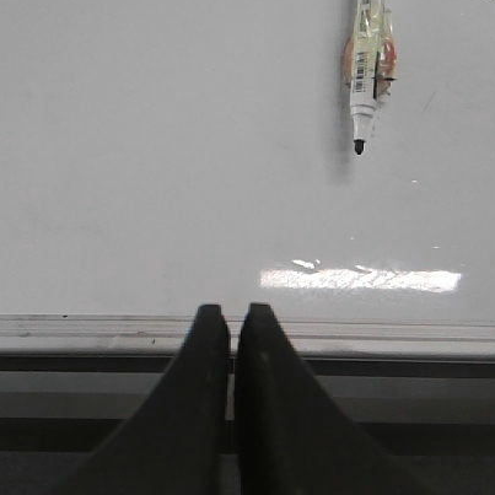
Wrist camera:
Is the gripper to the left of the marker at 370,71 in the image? Yes
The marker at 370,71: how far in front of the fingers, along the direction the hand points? 234 mm
